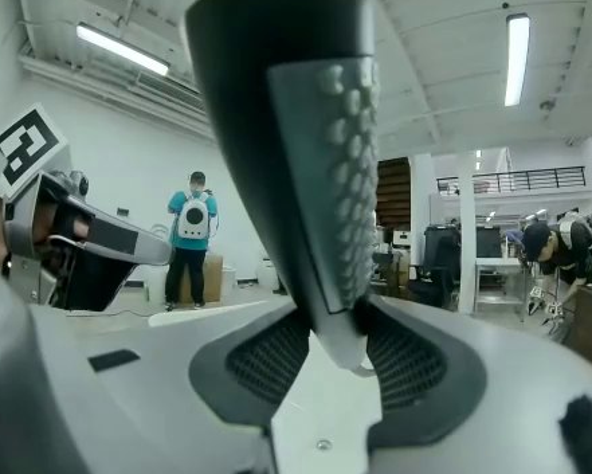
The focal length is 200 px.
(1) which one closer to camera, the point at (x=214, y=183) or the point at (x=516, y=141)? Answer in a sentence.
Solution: That would be the point at (x=516, y=141).
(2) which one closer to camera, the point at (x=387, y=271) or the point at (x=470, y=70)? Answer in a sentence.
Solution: That would be the point at (x=470, y=70).
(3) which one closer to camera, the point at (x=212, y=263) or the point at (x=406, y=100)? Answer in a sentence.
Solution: That would be the point at (x=406, y=100).
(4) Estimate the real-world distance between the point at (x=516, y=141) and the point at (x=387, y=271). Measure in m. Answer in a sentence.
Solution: My estimate is 3.1 m.
